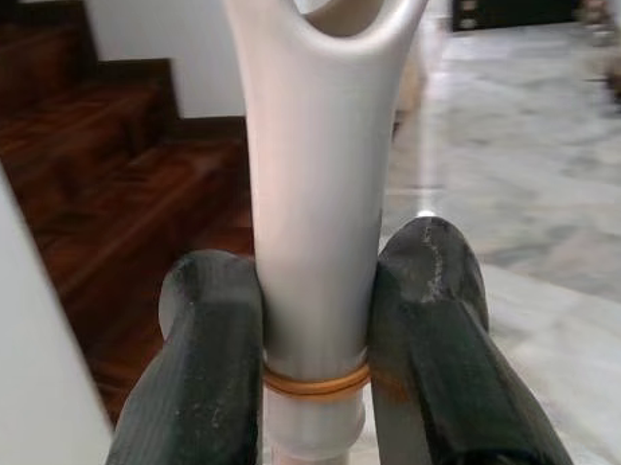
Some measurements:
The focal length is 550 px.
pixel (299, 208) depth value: 3.1 inches
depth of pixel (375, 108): 3.1 inches
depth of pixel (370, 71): 2.8 inches
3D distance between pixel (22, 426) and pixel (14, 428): 0.4 inches
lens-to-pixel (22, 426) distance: 22.7 inches
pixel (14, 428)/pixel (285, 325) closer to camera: Pixel (285, 325)
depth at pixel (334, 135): 3.0 inches
